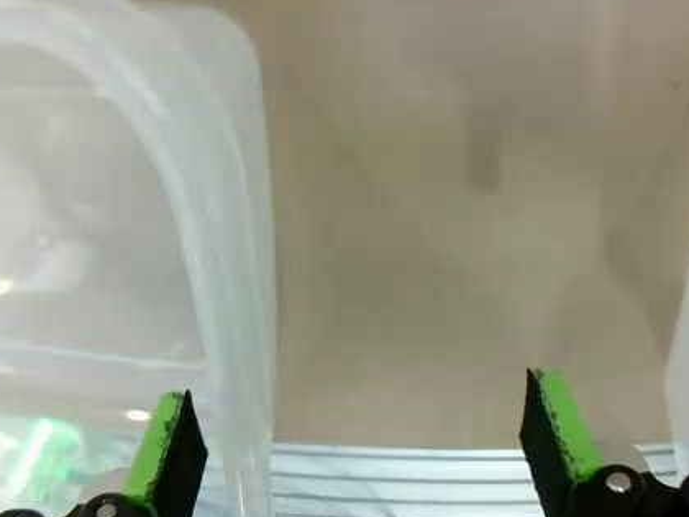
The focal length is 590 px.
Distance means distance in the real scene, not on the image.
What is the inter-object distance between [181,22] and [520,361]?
0.162m

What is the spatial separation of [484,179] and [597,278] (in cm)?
5.4

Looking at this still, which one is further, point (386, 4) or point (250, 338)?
point (250, 338)

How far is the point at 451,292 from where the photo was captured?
0.644 feet

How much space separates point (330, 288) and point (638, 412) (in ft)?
0.445

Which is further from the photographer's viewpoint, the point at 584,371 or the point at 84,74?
the point at 584,371

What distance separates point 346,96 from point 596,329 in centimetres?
11.8

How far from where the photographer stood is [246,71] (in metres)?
0.165

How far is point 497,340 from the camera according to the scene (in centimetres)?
20.5

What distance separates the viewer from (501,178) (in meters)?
0.173

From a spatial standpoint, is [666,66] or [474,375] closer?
[666,66]

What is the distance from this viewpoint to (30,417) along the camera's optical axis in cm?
24.7

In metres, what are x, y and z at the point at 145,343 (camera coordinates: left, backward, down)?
(0.079, -0.224, 0.034)

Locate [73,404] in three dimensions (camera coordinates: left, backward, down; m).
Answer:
(0.123, -0.245, 0.066)

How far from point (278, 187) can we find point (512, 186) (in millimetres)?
72

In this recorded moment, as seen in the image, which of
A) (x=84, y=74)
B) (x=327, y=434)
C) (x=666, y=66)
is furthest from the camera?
(x=327, y=434)

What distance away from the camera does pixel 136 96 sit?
0.563ft

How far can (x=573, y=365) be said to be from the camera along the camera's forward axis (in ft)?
0.679

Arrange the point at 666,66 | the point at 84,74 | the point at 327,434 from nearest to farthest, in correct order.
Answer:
1. the point at 666,66
2. the point at 84,74
3. the point at 327,434

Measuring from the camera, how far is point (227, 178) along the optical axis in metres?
0.182

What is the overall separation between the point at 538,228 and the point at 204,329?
12.2 centimetres

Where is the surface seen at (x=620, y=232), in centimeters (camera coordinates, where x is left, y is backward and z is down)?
(-8.9, -17.7, -0.8)

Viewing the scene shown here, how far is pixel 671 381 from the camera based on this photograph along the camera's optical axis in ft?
0.676
